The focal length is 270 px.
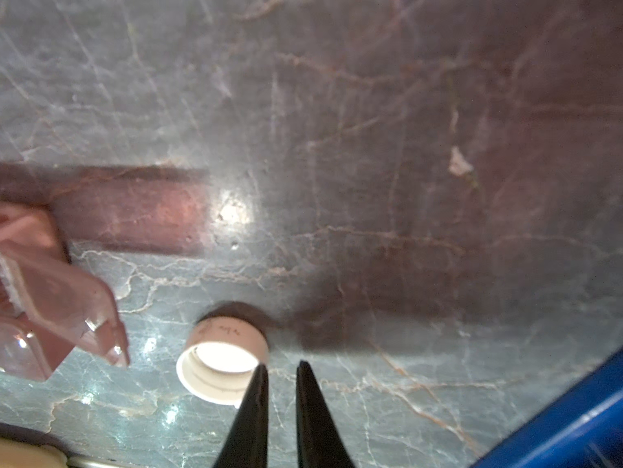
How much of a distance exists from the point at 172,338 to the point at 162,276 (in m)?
0.030

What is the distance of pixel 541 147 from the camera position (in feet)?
0.226

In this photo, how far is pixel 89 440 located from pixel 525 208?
238 millimetres

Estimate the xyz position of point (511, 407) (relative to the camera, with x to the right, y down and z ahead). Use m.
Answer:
(0.072, 0.059, 0.113)

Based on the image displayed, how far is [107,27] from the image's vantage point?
2.26 inches

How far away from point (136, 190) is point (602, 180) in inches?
4.71

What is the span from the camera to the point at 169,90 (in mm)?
64

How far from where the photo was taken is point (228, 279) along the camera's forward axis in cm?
9.1

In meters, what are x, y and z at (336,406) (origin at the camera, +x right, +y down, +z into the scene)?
(0.010, 0.068, 0.121)

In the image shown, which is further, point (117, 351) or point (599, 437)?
point (599, 437)

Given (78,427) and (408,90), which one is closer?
(408,90)

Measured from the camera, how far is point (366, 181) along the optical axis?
0.074 m

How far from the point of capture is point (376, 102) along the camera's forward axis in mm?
65

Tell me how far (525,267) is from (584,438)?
66 millimetres

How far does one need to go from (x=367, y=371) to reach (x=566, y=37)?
0.102m

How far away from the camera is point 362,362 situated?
107 mm

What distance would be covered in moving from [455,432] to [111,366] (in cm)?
15.2

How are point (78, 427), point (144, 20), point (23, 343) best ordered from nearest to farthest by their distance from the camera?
point (144, 20) → point (23, 343) → point (78, 427)

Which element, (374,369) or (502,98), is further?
(374,369)

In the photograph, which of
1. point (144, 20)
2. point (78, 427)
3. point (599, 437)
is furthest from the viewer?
point (78, 427)

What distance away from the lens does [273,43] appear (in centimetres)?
5.9

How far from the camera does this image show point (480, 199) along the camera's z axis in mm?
75

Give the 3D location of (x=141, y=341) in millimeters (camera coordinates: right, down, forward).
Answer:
(-72, 42, 109)
